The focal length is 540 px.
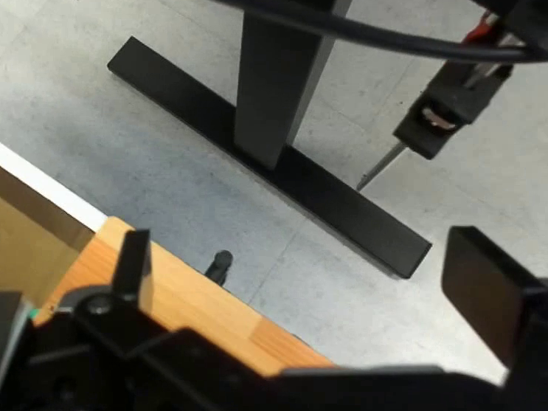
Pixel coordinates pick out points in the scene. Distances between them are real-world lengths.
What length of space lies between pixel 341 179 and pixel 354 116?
124 millimetres

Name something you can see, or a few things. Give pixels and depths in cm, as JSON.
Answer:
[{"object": "sink", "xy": [5, 234], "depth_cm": 39.5}]

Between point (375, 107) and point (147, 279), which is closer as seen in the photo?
point (147, 279)

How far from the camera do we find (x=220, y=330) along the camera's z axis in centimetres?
31.4

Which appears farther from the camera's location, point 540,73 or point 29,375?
point 540,73

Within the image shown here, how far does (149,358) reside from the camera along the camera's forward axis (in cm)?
8.9

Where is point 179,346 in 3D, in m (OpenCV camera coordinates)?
(-0.016, 0.024, 0.092)

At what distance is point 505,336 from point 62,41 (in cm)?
101.5

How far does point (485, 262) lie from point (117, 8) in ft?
3.27

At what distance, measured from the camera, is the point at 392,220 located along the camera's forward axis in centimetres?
94.3

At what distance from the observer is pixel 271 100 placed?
598 millimetres

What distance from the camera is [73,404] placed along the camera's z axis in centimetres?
11.0

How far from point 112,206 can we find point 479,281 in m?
0.86

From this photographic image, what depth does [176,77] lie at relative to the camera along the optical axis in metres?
0.94

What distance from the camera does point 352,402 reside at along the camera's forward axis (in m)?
0.09

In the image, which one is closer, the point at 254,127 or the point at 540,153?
the point at 254,127

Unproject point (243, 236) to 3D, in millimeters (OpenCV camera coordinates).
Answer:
(-54, 54, 948)

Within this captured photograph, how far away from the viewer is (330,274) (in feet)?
3.10
